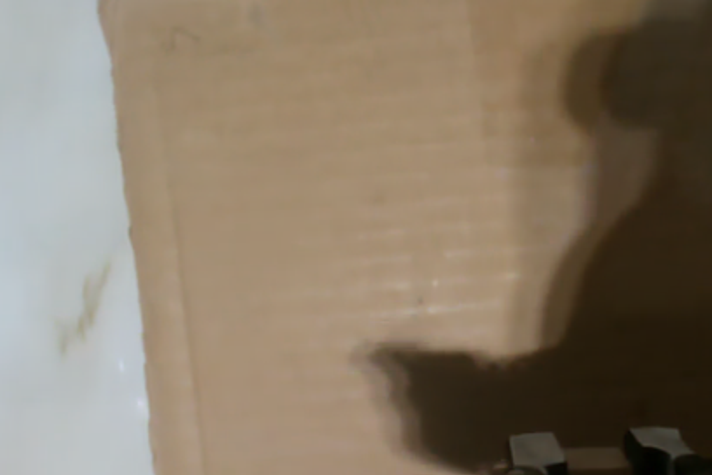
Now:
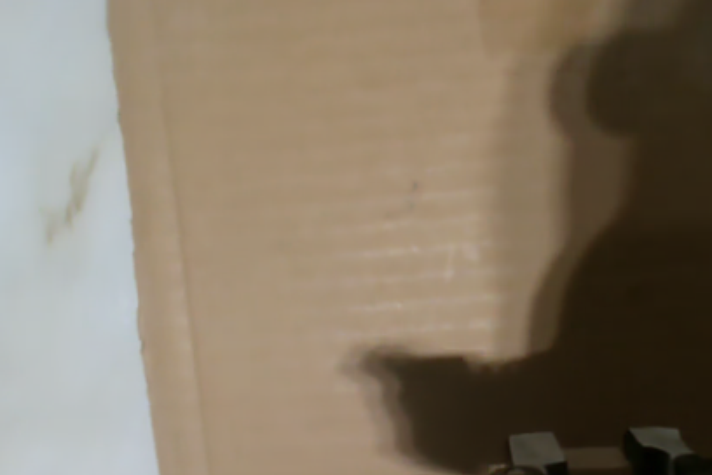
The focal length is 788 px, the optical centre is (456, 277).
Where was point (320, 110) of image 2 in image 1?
[326, 227]
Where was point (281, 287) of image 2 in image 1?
[288, 398]
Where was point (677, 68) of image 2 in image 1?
[678, 186]
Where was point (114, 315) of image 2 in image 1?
[125, 423]
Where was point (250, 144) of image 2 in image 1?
[258, 259]
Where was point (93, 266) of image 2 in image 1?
[105, 376]
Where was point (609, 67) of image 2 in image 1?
[610, 184]
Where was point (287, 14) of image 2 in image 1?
[294, 134]
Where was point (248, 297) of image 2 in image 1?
[256, 408]
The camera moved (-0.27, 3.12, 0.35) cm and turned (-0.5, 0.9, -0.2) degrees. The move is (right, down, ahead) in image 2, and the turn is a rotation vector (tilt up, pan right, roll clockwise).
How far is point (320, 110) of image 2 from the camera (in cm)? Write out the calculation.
In image 1: (326, 227)
Lens distortion: small
Corrected for the turn = (326, 227) rotated by (0.5, -0.9, 0.2) degrees = (313, 219)
Disparity in y = 219 - 110 = 109 px
Pixels from centre = 219 - 277 = -58 px
Depth = (focal length · move down - pixels from centre · move ahead) / disparity = (788 · 3.12 - (-58) · 0.35) / 109 = (2458.56 - (-20.3)) / 109 = 2478.86 / 109 = 22.7 cm
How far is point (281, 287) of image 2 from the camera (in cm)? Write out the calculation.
In image 1: (288, 398)
Lens distortion: small
Corrected for the turn = (288, 398) rotated by (0.5, -0.9, 0.2) degrees = (275, 391)
Disparity in y = 391 - 287 = 104 px
Pixels from centre = 391 - 277 = 114 px
Depth = (focal length · move down - pixels from centre · move ahead) / disparity = (788 · 3.12 - 114 · 0.35) / 104 = (2458.56 - 39.9) / 104 = 2418.66 / 104 = 23.3 cm
